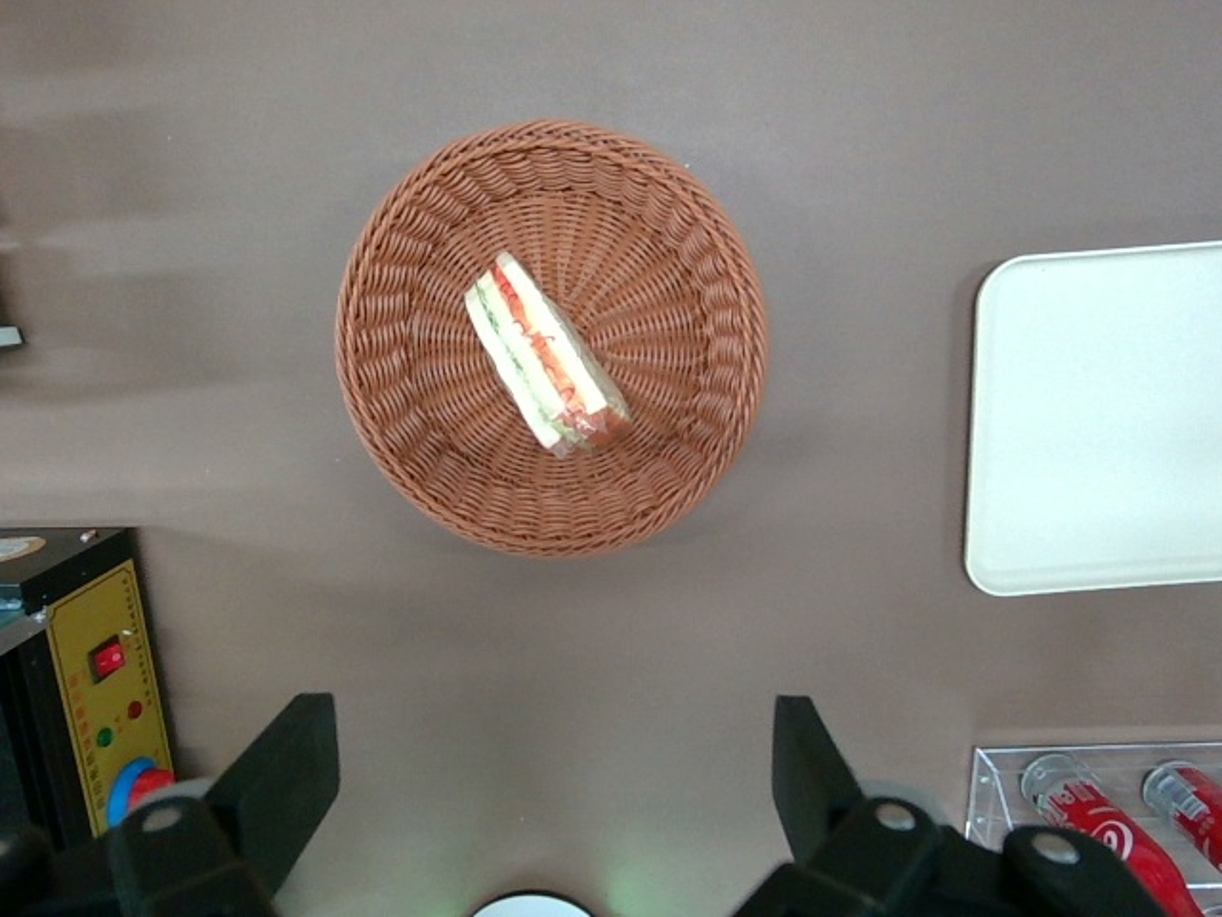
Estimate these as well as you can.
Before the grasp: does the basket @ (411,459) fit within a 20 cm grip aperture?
No

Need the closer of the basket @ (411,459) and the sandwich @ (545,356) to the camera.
sandwich

